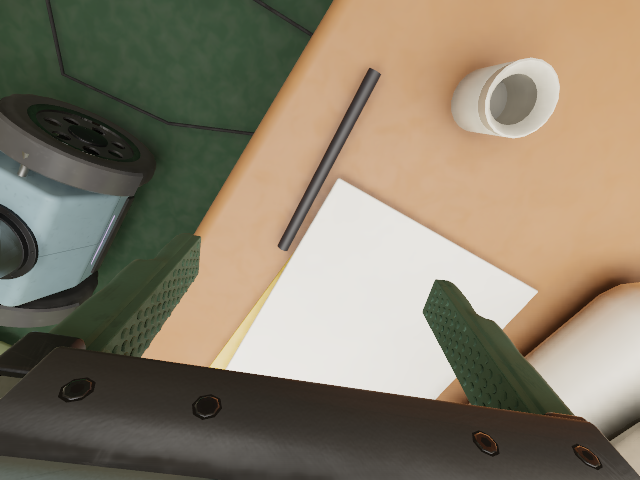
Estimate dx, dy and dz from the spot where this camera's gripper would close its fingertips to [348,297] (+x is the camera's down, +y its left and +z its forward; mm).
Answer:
(45, -32, 195)

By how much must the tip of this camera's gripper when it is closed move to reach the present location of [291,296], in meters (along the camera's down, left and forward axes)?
(0.044, 0.030, 0.192)

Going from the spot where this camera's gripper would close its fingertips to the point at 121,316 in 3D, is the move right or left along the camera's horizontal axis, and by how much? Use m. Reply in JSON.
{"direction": "left", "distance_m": 0.053}

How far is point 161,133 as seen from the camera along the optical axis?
0.981 m

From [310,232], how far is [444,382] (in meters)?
0.266

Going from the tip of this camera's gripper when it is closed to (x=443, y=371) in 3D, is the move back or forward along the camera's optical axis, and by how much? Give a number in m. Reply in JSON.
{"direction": "forward", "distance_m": 0.243}

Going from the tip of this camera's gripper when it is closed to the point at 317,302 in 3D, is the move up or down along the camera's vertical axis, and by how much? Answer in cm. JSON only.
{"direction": "down", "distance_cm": 5.1}

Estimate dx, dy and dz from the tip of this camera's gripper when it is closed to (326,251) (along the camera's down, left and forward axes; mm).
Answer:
(-6, -7, 172)

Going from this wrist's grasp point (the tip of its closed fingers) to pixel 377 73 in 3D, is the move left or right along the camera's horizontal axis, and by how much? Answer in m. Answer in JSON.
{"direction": "right", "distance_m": 0.048}

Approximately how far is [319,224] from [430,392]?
0.272 m

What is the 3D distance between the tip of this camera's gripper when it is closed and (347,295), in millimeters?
201

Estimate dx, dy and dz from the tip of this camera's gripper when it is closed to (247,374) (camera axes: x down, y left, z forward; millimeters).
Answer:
(9, 13, -90)

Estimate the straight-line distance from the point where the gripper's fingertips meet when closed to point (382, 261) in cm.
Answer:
19.0

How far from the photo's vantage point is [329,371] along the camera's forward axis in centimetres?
38.8

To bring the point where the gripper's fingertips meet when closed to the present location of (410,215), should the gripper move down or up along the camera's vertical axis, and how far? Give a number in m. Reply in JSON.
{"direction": "up", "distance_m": 0.042}

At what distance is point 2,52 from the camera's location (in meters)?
0.890

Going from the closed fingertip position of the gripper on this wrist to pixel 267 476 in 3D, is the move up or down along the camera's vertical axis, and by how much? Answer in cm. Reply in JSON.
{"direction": "down", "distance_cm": 1.7}

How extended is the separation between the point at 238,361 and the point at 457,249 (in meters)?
0.278

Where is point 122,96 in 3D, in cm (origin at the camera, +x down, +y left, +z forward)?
(-42.4, 58.3, 93.9)

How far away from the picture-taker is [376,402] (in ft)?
0.202
